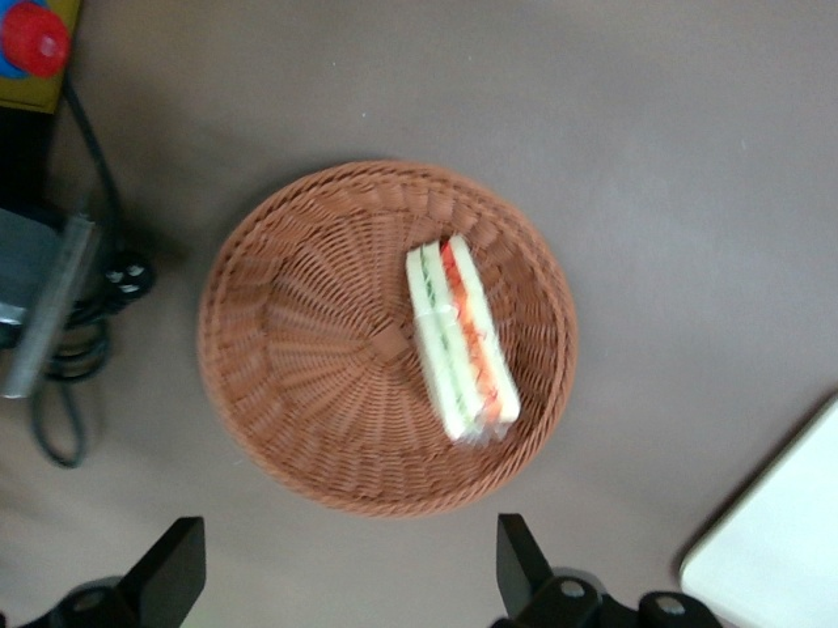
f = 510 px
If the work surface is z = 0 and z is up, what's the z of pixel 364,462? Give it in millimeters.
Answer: 21
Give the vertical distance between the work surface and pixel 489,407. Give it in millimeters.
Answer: 124
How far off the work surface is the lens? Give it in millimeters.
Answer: 420
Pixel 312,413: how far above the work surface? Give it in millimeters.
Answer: 16
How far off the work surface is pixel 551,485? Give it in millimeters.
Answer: 0
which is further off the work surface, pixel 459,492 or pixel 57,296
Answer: pixel 57,296
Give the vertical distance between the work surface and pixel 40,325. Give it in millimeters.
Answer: 75
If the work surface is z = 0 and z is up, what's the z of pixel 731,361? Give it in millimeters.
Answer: 0
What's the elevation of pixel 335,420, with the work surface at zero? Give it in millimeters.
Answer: 17
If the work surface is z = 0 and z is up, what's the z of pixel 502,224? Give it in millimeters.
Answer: 51
